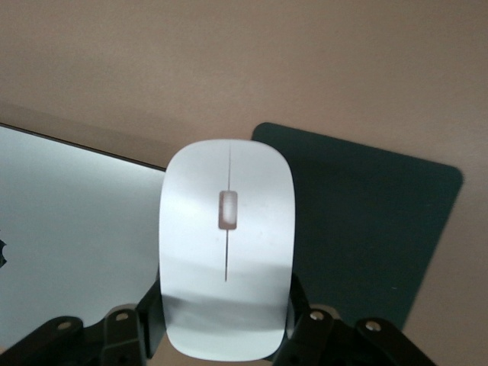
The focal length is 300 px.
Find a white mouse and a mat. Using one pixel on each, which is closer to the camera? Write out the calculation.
White mouse: pixel (227, 244), depth ~ 12.8 cm
Mat: pixel (366, 221), depth ~ 23.4 cm
Depths: 12.8 < 23.4
Closer to the camera: white mouse
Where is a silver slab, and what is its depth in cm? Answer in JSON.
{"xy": [69, 229], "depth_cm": 25.0}
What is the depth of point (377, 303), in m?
0.248
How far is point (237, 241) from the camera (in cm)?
12.8
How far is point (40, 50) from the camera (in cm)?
23.1
